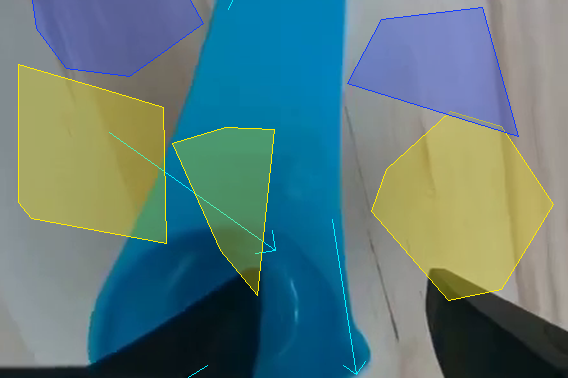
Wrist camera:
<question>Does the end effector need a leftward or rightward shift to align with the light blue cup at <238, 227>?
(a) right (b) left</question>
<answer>(b)</answer>
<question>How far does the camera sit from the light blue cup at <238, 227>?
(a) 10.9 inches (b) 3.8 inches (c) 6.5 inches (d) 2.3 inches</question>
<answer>(b)</answer>
